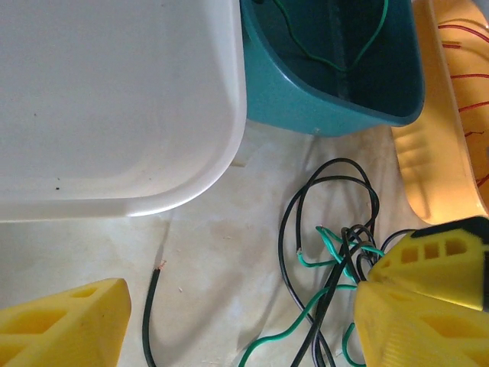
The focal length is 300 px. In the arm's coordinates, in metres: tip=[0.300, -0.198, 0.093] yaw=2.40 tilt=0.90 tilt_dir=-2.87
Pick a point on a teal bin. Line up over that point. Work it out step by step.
Teal bin: pixel (306, 107)
Spot straight below the gripper: (157, 284)
Error right in the image ≈ 0.056 m
Error up in the image ≈ 0.095 m
Image right, in the arm's axes = (cos(yaw), sin(yaw)) = (cos(2.40), sin(2.40)) = (-0.737, 0.675)
Image up, in the arm's axes = (-sin(yaw), cos(yaw)) = (-0.675, -0.737)
Move = error right × image right + error up × image up = 0.056 × (-0.737, 0.675) + 0.095 × (-0.675, -0.737) = (-0.105, -0.032) m
New position = tip + move = (0.300, -0.198) + (-0.105, -0.032) = (0.195, -0.230) m
Distance to move = √((-0.105)² + (-0.032)²) = 0.110 m
Already lined up (within 0.02 m)? 0.110 ≥ 0.02, so no
